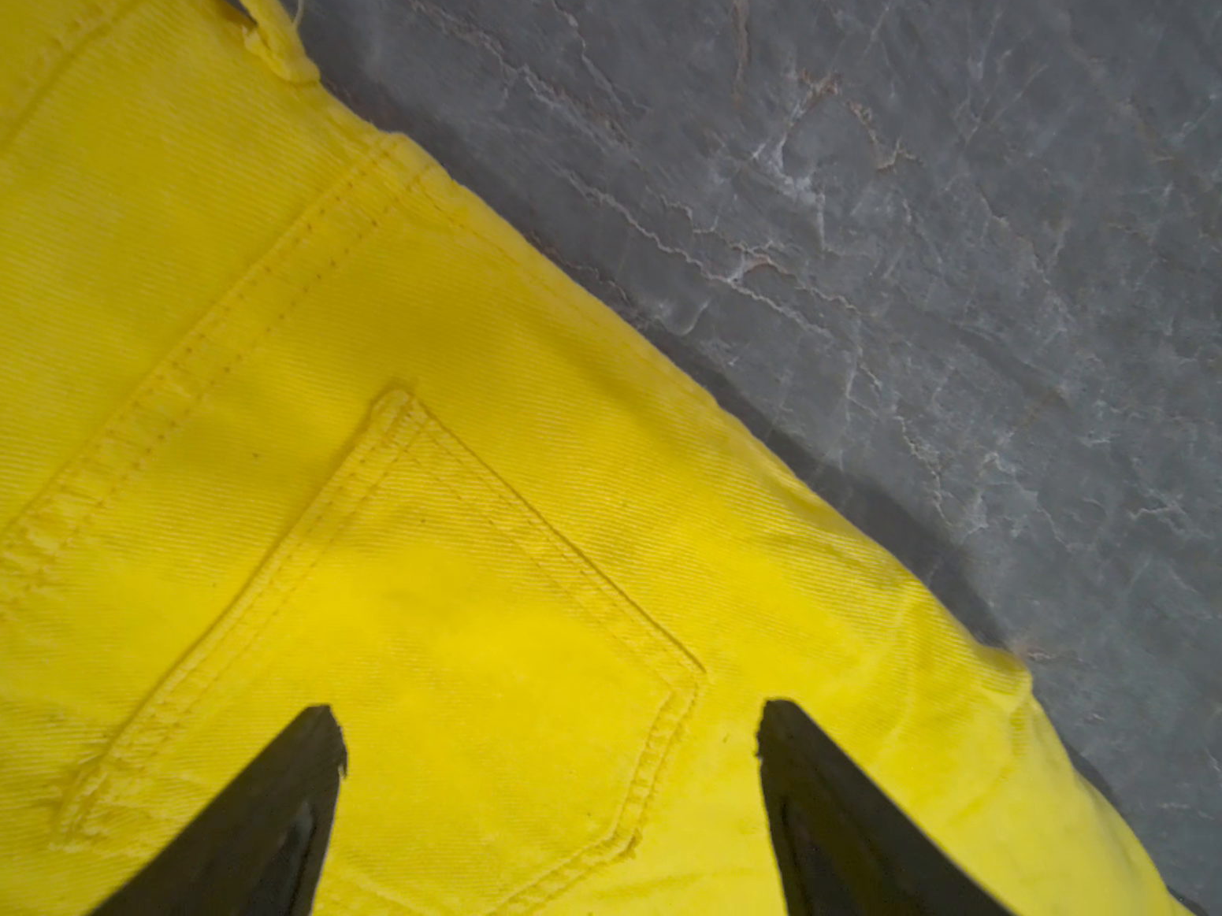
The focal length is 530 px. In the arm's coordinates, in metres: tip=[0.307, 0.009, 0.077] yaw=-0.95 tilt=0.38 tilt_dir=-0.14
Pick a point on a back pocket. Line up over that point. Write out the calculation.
Back pocket: at (429, 626)
Where the gripper would land: (485, 603)
Gap right in the picture ≈ -0.015 m
Gap up in the picture ≈ -0.006 m
Picture right, in the arm's axes = (cos(yaw), sin(yaw)) = (cos(-0.95), sin(-0.95)) = (0.582, -0.813)
Picture up, in the arm's axes = (-sin(yaw), cos(yaw)) = (0.813, 0.582)
Move = gap right * picture right + gap up * picture up = -0.015 * (0.582, -0.813) + (-0.006) * (0.813, 0.582) = (-0.014, 0.009) m
Goal = tip + move = (0.307, 0.009) + (-0.014, 0.009) = (0.293, 0.018) m
Length of the move = sqrt((-0.014)^2 + 0.009^2) = 0.017 m
Lined up before the move (within 0.02 m)? 0.017 < 0.02, so yes
